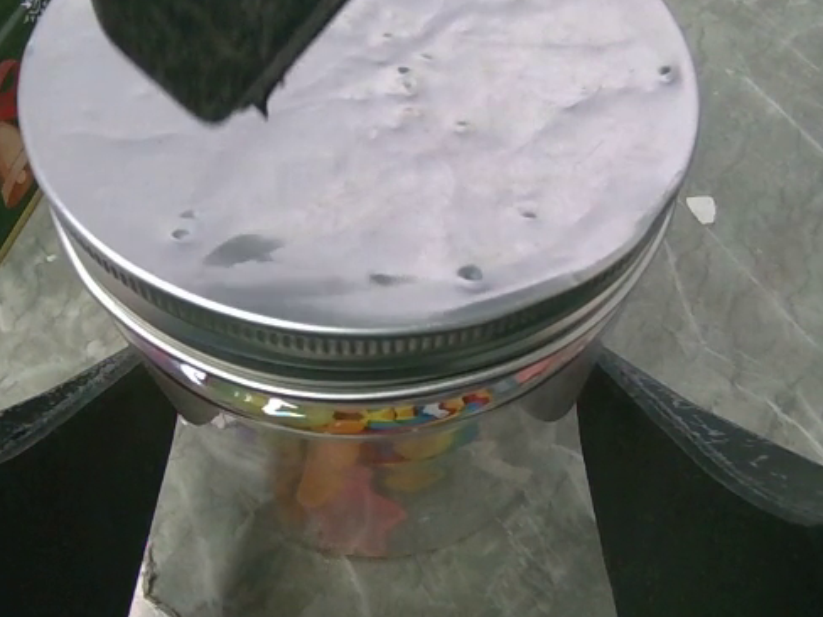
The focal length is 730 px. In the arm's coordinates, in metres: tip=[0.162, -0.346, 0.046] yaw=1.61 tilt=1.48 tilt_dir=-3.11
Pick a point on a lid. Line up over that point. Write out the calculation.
Lid: at (388, 230)
Spot straight below the gripper: (379, 357)
Gap right in the image ~ 0.002 m
Gap up in the image ~ -0.024 m, ignoring height (the point only appears above the landing spot because of the viewpoint)
Image right, in the arm's axes = (cos(yaw), sin(yaw)) = (cos(1.61), sin(1.61)) = (-0.039, 0.999)
Image up, in the arm's axes = (-sin(yaw), cos(yaw)) = (-0.999, -0.039)
Move = gap right * image right + gap up * image up = 0.002 * (-0.039, 0.999) + (-0.024) * (-0.999, -0.039) = (0.024, 0.003) m
Goal = tip + move = (0.162, -0.346) + (0.024, 0.003) = (0.186, -0.343) m
Distance to move = sqrt(0.024**2 + 0.003**2) = 0.024 m
Lined up before moving (within 0.02 m)? 0.024 >= 0.02, so no
